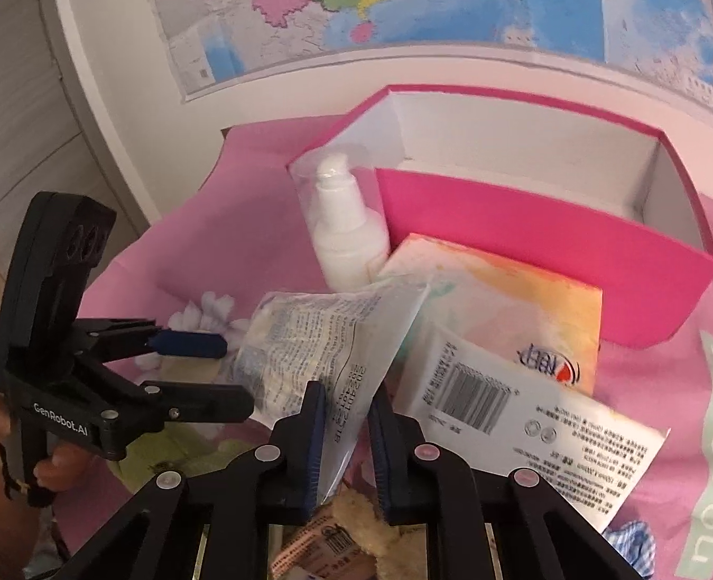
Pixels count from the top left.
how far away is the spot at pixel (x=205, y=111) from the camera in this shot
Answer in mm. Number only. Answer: 581
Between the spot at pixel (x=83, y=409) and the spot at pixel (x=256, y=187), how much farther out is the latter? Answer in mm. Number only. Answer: 341
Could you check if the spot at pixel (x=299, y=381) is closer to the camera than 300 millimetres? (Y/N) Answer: Y
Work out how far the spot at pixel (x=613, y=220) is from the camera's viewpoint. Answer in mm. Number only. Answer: 116
